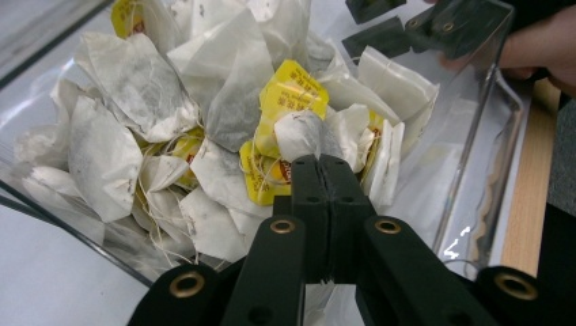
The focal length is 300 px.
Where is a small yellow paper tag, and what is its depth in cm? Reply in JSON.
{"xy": [127, 16], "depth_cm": 13.3}
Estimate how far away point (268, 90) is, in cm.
12.3
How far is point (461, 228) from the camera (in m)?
0.174
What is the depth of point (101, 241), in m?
0.126
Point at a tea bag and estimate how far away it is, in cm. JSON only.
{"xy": [105, 156], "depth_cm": 11.4}
